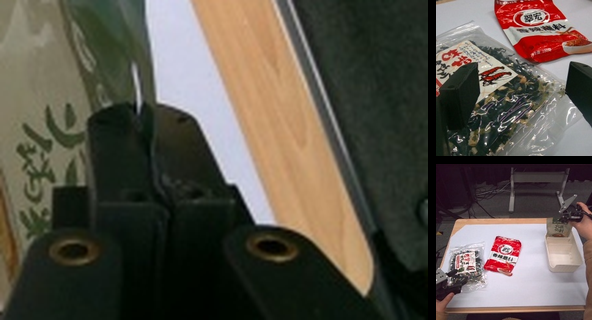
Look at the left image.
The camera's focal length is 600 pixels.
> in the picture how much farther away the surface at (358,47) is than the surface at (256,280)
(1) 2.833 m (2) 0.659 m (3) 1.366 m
3
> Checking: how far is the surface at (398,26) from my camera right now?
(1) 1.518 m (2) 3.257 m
1
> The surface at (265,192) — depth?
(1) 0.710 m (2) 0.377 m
2
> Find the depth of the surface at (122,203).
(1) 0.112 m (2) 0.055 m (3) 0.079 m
3
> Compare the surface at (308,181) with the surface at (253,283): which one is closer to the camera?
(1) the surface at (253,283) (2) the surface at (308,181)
1
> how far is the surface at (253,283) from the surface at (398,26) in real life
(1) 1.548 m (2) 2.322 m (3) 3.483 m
1
